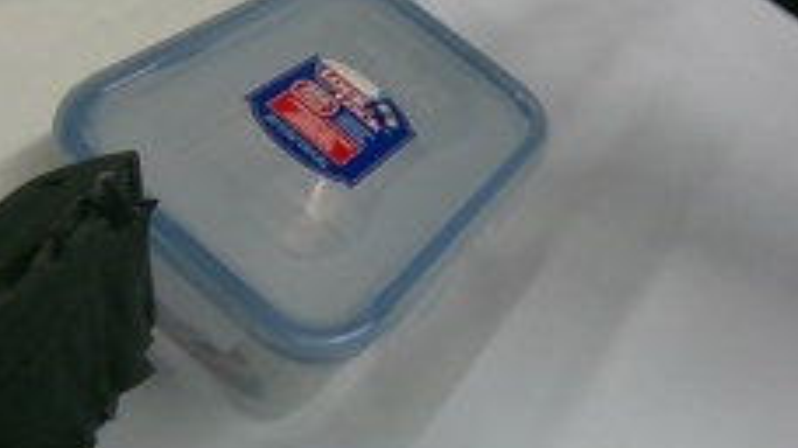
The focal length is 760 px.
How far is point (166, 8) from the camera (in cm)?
25.9
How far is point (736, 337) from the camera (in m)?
0.280
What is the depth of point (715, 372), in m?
0.265
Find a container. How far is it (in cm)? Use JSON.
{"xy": [337, 138], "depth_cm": 19.3}
